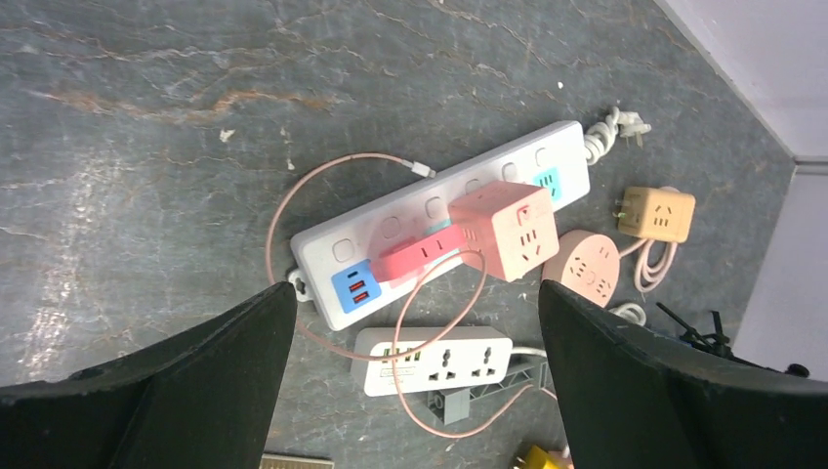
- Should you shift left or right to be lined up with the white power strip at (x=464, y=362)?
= right
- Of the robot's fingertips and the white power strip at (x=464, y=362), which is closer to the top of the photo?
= the robot's fingertips
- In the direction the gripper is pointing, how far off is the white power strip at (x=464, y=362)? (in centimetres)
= 8.0
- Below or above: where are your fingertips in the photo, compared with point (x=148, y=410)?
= above
